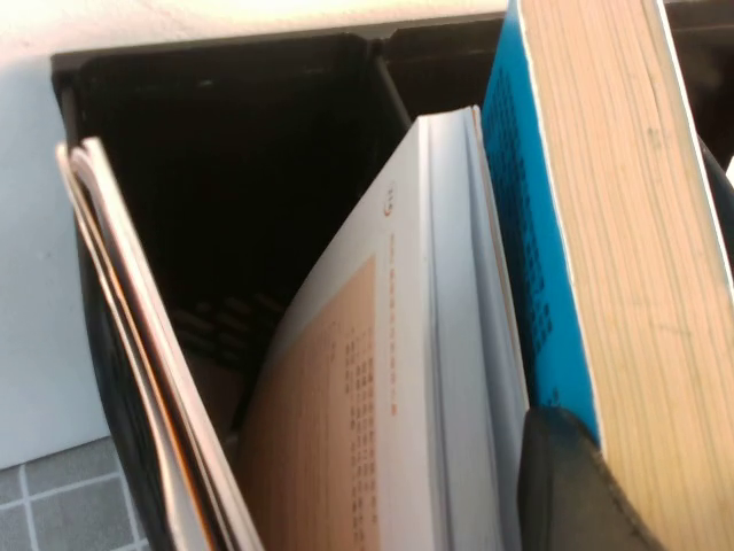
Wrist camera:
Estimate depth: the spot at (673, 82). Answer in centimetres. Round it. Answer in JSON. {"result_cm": 13}
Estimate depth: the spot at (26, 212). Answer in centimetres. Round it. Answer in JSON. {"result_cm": 25}
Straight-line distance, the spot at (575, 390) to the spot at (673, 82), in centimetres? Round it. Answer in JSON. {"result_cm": 6}
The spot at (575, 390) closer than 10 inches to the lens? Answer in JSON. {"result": true}
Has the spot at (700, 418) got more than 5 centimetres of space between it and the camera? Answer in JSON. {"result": true}
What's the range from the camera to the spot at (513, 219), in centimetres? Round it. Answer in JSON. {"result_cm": 15}
